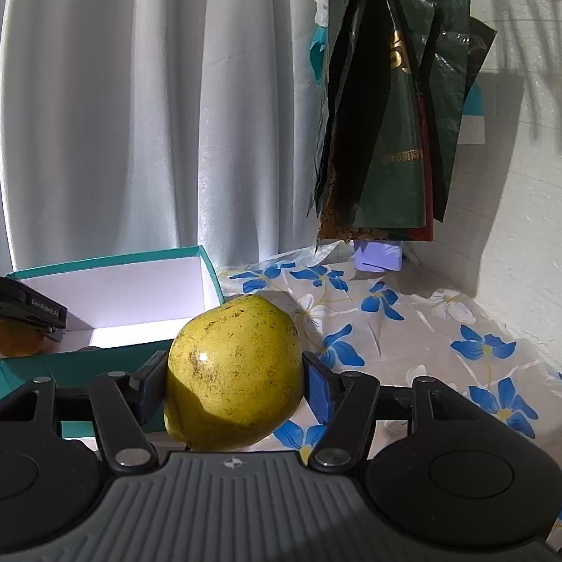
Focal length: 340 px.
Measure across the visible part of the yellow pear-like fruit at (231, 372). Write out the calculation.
True span ≈ 4.8 cm
Edges: (167, 372), (303, 372)
Span in the image = 303 − 167 = 136 px
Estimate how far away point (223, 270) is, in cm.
62.0
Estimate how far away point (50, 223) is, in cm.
50.7
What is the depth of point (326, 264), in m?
0.63
